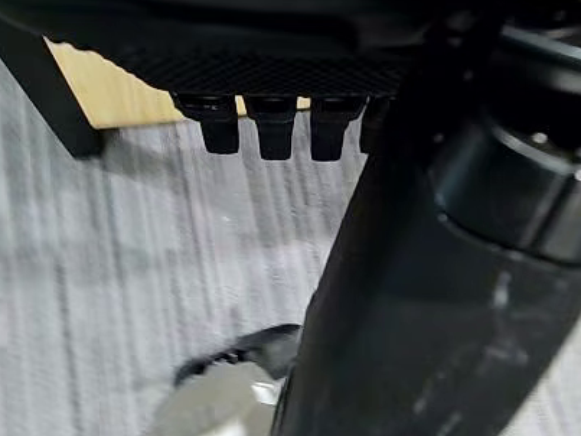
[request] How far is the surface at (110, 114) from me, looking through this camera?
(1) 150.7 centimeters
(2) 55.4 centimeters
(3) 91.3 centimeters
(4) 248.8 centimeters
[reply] 2
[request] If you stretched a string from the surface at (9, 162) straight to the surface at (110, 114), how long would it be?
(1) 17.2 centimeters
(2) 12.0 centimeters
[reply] 1
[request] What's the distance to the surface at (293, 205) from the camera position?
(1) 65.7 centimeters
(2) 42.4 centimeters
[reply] 1
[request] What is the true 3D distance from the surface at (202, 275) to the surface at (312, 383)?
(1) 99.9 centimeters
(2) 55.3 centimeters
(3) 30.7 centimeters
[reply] 2
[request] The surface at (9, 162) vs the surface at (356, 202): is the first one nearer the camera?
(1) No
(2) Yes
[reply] 1
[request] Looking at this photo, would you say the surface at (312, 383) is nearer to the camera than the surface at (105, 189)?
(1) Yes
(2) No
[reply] 1
